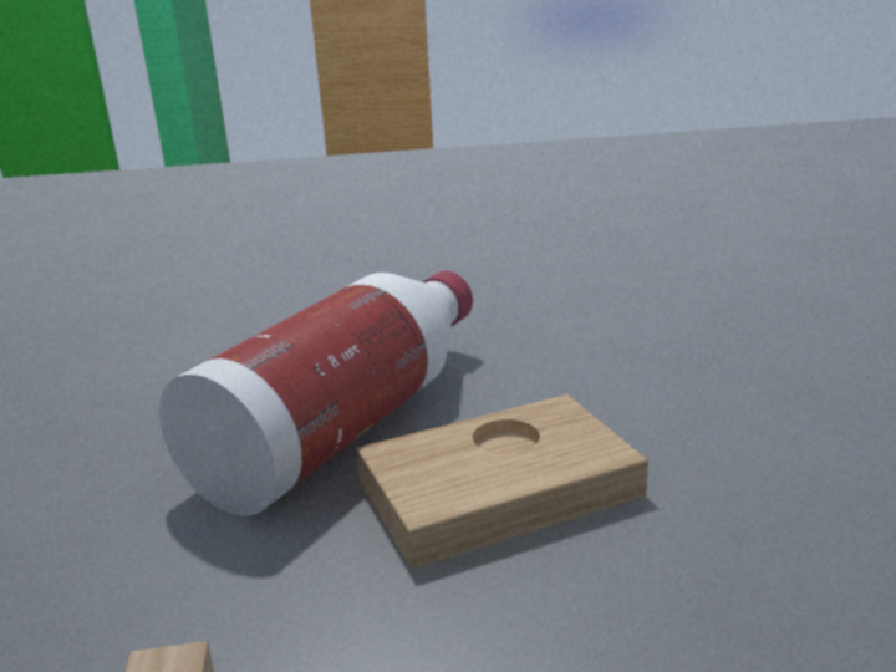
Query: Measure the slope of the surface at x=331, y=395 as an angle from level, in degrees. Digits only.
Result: 69
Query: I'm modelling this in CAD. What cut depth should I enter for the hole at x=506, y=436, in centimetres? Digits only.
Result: 0.7
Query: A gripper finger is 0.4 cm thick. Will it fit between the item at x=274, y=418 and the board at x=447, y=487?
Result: Yes.
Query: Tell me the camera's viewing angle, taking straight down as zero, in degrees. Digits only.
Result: 66
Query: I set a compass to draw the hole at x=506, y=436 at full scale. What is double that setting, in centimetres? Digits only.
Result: 2.9
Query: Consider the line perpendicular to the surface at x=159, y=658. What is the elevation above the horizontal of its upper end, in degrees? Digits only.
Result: 90
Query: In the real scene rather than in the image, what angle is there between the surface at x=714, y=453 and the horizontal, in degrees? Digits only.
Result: 0
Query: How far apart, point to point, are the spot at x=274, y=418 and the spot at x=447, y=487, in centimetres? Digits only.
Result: 7.2
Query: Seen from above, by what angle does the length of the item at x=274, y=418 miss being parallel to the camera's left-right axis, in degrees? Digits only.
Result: 59
